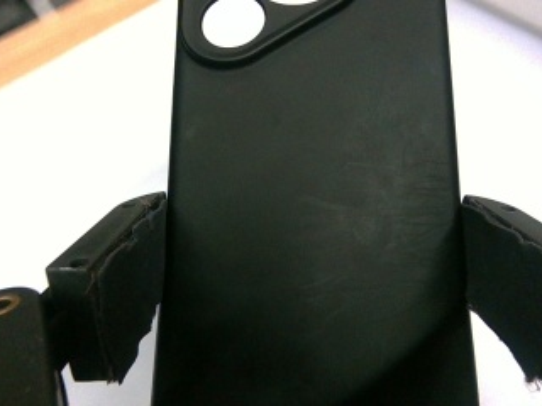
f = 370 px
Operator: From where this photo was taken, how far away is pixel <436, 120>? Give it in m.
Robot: 0.086 metres
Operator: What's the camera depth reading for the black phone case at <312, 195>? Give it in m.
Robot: 0.083 metres
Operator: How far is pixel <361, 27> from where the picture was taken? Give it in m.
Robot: 0.091 metres
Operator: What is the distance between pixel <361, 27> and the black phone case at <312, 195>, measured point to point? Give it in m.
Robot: 0.045 metres
